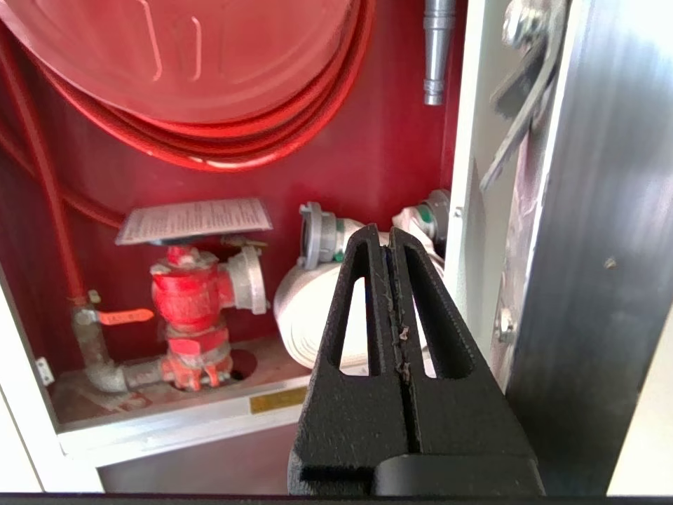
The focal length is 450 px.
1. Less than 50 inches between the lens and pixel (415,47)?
Yes
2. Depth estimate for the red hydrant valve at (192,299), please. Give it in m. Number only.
0.665
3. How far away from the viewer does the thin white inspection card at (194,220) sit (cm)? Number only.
64.9
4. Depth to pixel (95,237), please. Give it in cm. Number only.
71.9
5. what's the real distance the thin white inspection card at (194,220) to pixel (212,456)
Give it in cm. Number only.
38.9
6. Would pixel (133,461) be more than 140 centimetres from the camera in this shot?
No
